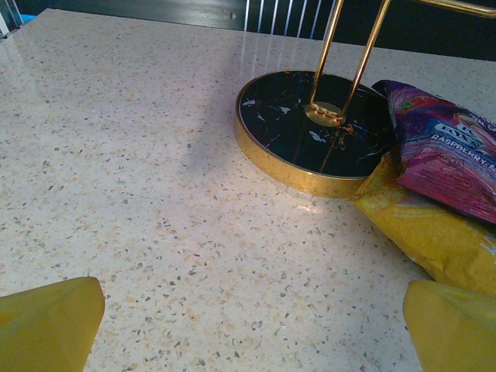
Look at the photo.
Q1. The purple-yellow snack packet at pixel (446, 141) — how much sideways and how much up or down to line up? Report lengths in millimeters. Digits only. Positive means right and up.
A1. (+112, +17)

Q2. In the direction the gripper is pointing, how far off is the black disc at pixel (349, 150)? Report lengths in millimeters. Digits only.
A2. 151

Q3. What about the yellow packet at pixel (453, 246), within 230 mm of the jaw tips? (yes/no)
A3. Yes

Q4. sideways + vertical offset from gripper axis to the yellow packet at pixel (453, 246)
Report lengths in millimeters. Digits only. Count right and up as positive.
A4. (+111, -32)

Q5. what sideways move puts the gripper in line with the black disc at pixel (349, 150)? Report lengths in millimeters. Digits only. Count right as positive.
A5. +73

